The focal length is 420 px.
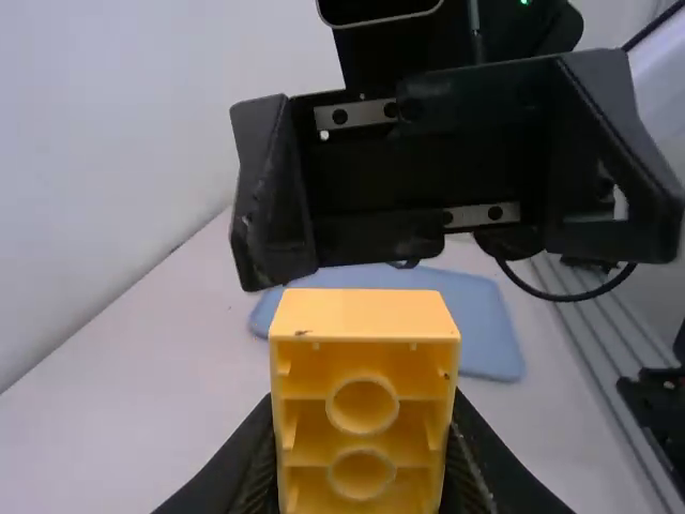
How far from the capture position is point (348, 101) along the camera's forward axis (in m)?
0.158

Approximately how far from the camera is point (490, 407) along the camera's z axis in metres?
0.505

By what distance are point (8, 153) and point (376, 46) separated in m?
0.447

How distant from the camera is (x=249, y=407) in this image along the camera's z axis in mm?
461

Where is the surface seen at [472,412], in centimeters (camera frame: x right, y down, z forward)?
(2.3, 2.8, 7.8)

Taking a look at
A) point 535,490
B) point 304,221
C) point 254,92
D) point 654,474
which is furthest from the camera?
point 254,92

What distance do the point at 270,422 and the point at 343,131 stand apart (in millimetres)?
118

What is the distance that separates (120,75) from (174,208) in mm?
254

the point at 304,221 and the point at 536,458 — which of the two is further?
the point at 536,458

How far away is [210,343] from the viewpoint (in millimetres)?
549

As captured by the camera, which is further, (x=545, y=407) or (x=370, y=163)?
(x=545, y=407)

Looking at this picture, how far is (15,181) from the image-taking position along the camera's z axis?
17.05 inches

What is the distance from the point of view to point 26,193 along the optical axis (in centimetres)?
44.9

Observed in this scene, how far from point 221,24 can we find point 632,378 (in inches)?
35.27

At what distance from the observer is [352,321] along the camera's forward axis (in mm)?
74

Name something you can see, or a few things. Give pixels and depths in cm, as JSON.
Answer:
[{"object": "yellow block", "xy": [361, 402], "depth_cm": 7.7}]

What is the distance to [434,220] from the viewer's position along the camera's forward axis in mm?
158

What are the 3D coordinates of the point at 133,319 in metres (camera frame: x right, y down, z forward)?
(-0.301, 0.081, 0.572)
